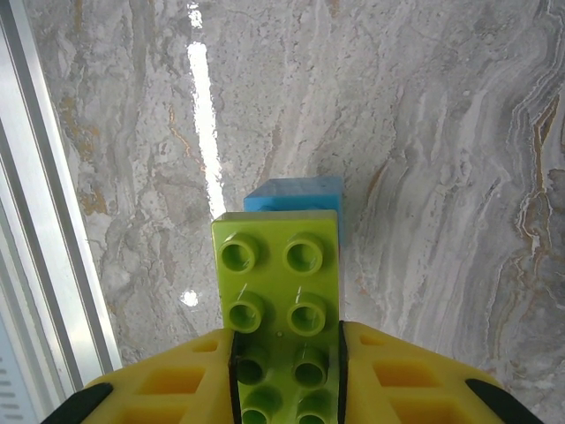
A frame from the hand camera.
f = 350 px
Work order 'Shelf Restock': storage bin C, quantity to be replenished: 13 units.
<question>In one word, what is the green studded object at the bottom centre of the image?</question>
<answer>Brick</answer>
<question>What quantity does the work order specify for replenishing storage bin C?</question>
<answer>13 units</answer>
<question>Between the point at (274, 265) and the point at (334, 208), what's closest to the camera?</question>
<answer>point at (274, 265)</answer>
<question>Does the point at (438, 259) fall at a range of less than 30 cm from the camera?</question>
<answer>Yes</answer>
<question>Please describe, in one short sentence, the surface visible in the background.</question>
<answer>It is a glossy grey surface with marble-like veining.</answer>
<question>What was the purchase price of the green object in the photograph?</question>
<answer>The photograph cannot show that.</answer>
